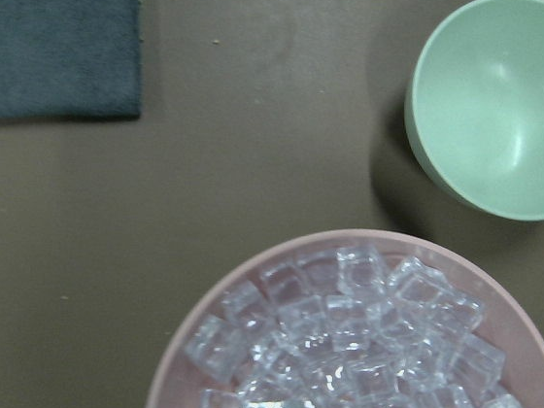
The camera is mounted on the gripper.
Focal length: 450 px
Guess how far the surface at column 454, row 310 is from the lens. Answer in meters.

It's 0.236 m away.

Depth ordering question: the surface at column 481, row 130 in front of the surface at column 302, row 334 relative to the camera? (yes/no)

No.

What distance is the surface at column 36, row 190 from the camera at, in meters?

I'd estimate 0.290 m.

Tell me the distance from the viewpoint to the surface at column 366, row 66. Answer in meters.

I'd say 0.319 m.

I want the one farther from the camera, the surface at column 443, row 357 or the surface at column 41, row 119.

The surface at column 41, row 119 is farther.

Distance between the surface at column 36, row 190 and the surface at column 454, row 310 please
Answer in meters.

They're about 0.262 m apart.

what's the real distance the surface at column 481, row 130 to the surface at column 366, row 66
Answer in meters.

Just about 0.092 m.

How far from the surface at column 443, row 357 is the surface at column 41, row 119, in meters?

Around 0.285 m, point to point.

